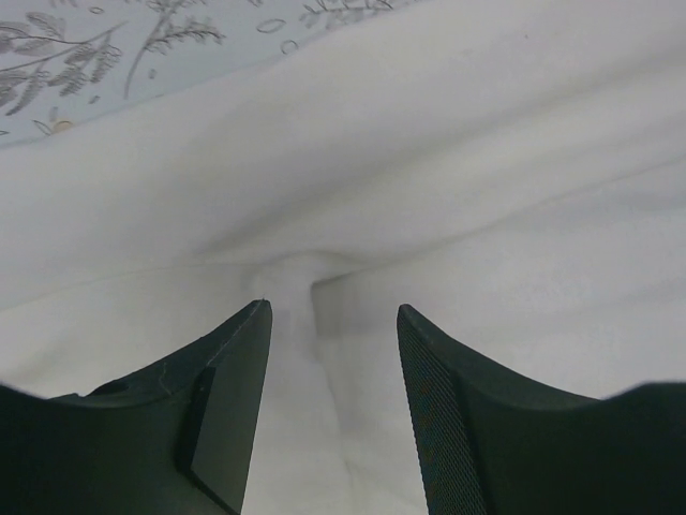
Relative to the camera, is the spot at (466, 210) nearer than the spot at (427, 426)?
No
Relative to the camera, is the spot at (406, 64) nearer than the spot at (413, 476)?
Yes
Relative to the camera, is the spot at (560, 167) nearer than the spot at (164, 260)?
Yes
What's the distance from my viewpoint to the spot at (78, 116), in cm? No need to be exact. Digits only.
19
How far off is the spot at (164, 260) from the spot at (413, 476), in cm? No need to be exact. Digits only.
17
